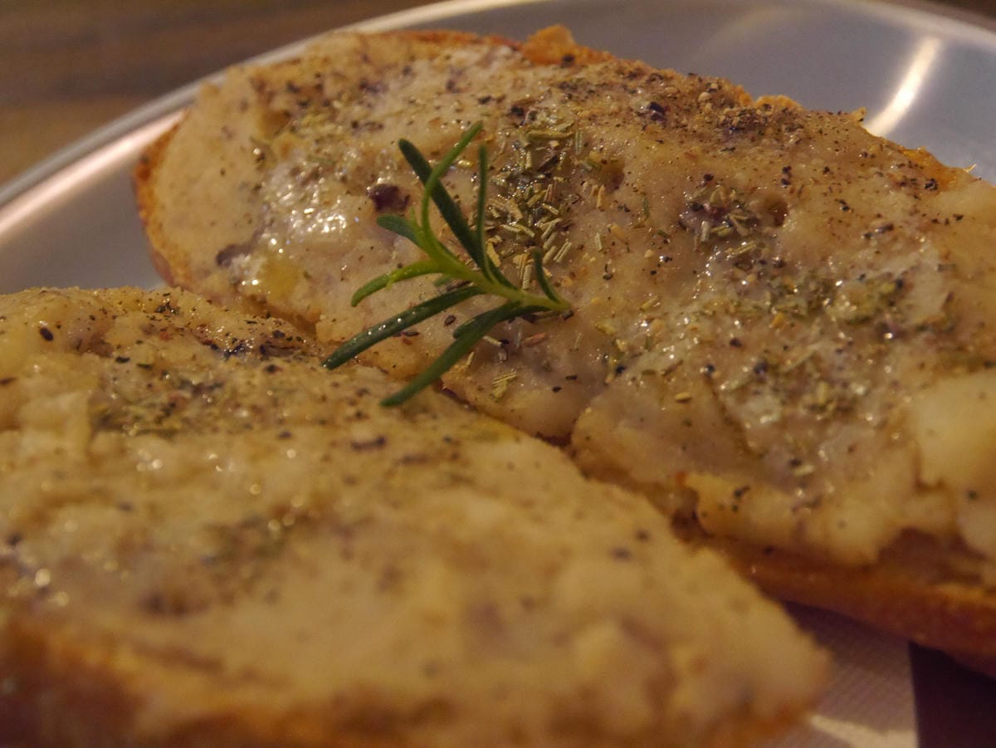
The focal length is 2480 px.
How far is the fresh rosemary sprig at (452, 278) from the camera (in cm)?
37.5
